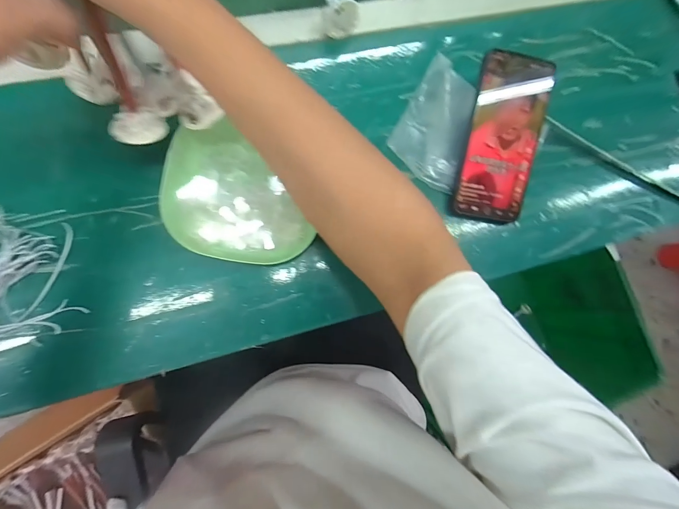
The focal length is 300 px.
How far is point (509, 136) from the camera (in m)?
0.305
